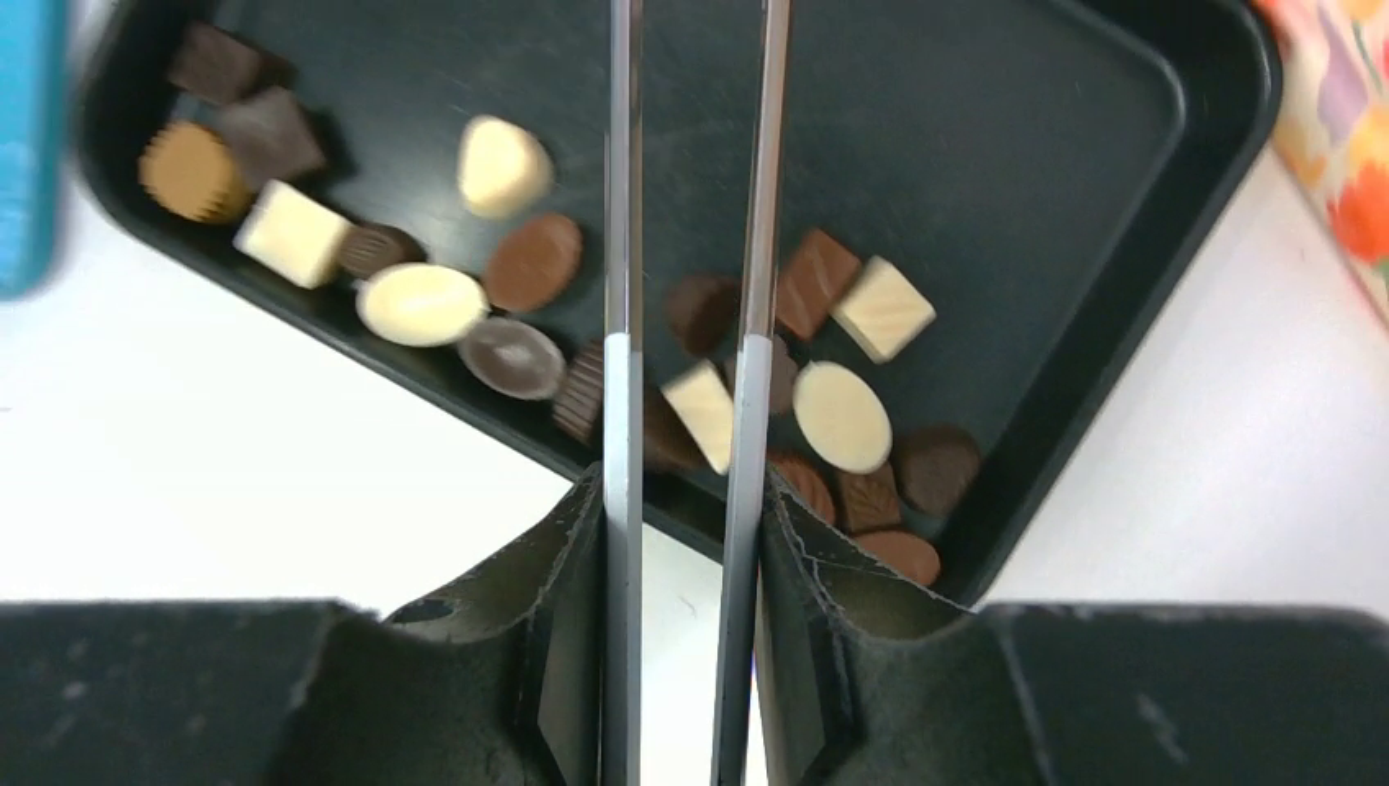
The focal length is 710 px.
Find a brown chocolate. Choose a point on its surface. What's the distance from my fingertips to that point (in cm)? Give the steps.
Where the fingertips would meet: pixel (683, 475), depth ≈ 15.0 cm
Brown chocolate: pixel (533, 266), depth ≈ 23.5 cm
Ahead = object depth - fingertip depth = 23.5 - 15.0 = 8.5 cm
Right of the fingertips ≈ -5.1 cm
Down from the fingertips ≈ -6.0 cm
Total distance = √(ahead² + right² + down²) = √(8.5² + (-5.1)² + (-6.0)²) = 11.6 cm
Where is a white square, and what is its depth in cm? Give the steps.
Pixel: (292, 233)
Opposite edges: (252, 211), (333, 258)
Span in the image = √((333 - 252)² + (258 - 211)²) = 94 px
Physical span ≈ 3.1 cm
Depth = focal length · physical span / span in the image = 710 · 3.1 / 94 = 23.4 cm
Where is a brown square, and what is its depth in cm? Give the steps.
Pixel: (267, 131)
Opposite edges: (252, 99), (289, 179)
Span in the image = √((289 - 252)² + (179 - 99)²) = 88 px
Physical span ≈ 2.8 cm
Depth = focal length · physical span / span in the image = 710 · 2.8 / 88 = 22.6 cm
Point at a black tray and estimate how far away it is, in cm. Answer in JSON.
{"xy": [1024, 135], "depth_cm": 24.7}
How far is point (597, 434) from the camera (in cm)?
23.9
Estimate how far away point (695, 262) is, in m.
0.250
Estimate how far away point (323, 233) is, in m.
0.234
